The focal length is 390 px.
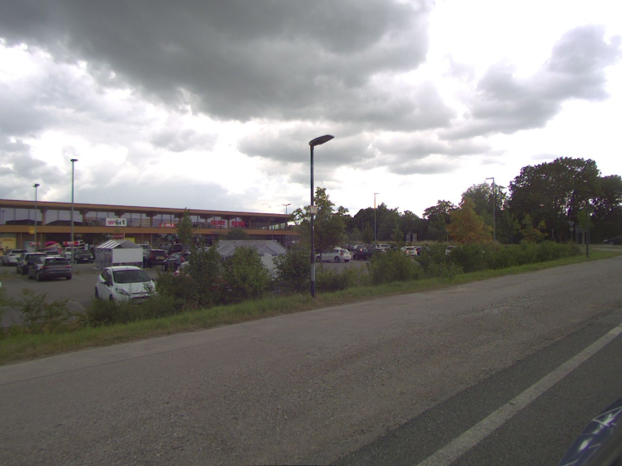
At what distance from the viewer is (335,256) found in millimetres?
41360

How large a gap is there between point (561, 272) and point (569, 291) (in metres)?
6.85

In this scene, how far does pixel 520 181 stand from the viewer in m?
80.5

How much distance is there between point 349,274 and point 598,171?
78362mm

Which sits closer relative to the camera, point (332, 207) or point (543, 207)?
point (332, 207)

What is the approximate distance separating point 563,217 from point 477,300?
245 feet

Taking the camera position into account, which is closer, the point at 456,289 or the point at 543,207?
the point at 456,289

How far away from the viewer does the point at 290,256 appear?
13.5 m

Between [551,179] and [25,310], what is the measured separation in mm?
83921

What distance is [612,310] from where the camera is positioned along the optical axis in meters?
7.73

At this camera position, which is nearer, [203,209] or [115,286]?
[115,286]

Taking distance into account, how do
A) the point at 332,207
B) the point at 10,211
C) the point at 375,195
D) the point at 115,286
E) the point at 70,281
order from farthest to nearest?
the point at 10,211
the point at 375,195
the point at 70,281
the point at 332,207
the point at 115,286

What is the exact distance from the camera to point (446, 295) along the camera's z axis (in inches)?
419

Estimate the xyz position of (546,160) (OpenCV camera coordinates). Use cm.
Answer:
(4762, -1408, 8015)

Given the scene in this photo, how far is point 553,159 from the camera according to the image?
77116 millimetres

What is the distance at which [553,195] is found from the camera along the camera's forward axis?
79.5 meters

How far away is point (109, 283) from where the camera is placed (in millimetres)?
14195

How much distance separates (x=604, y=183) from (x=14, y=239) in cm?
9946

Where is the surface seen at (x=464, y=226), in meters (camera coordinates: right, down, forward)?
(10.39, -0.43, 26.72)

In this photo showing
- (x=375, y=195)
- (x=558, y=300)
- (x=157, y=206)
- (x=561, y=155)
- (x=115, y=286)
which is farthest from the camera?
(x=561, y=155)

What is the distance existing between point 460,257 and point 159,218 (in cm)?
6371

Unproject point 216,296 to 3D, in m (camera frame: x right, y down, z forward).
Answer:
(-3.18, 2.06, 12.81)

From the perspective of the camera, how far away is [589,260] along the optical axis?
2382 centimetres
